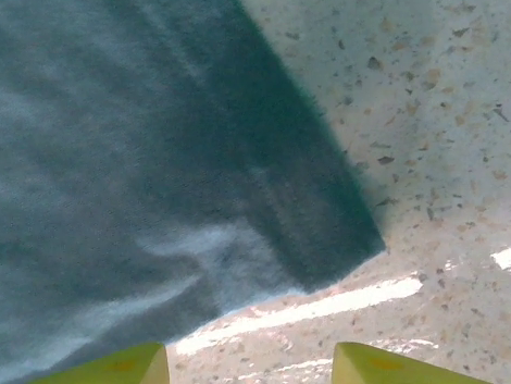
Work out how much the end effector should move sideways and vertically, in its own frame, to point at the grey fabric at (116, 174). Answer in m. 0.041 m to the left, then 0.022 m up
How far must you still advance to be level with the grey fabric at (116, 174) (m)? ~0.054 m
